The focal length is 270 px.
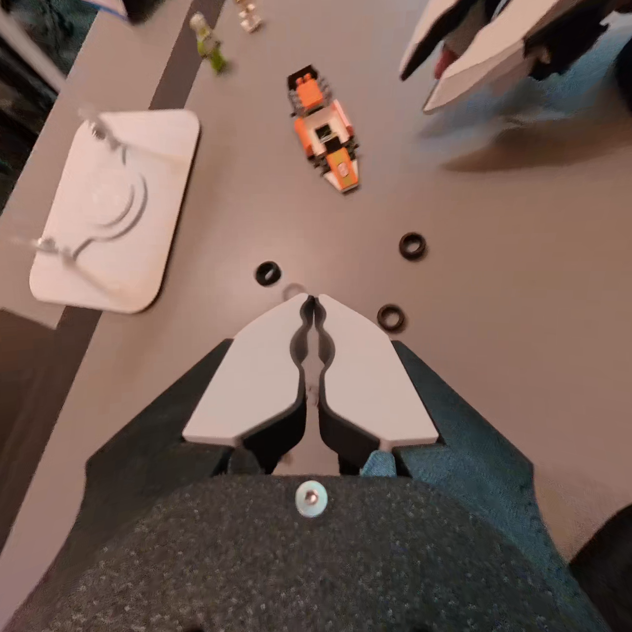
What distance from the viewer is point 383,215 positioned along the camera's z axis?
233mm

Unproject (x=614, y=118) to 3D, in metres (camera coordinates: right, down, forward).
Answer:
(0.235, -0.156, 0.209)

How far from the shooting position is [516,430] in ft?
0.612

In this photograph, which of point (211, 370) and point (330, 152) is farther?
point (330, 152)

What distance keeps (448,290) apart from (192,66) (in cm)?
37.7

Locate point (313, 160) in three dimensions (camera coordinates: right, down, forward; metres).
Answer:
(-0.003, -0.150, 0.255)

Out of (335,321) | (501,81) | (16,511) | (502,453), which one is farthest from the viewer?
(16,511)

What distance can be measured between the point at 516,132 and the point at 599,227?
0.330 feet

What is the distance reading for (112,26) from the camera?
13.61 inches

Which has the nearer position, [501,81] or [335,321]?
[335,321]

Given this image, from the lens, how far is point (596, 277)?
19.3cm

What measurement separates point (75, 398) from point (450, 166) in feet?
1.349

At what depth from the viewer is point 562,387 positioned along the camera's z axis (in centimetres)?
18.5

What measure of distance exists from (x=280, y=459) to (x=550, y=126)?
1.147 feet

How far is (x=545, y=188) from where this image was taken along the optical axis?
0.210m

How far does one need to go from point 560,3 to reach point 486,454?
227 mm

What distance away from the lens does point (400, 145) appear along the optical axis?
241 mm

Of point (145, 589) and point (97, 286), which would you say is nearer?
point (145, 589)

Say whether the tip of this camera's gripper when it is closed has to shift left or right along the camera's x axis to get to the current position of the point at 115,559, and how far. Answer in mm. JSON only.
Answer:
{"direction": "left", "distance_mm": 30}

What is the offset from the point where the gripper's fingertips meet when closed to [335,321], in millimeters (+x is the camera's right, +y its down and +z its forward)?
(9, 11, -38)

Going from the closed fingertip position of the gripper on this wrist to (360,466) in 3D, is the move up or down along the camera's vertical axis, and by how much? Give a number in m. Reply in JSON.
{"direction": "down", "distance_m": 0.050}

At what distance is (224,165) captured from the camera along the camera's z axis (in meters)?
0.274

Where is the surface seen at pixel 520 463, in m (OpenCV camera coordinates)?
(0.133, 0.096, 0.172)

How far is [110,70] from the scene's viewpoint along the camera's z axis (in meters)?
0.331

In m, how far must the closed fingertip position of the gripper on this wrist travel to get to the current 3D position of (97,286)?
0.259

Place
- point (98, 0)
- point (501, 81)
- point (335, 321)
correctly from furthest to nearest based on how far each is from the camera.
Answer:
point (98, 0)
point (501, 81)
point (335, 321)

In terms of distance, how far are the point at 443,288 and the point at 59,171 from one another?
449 millimetres
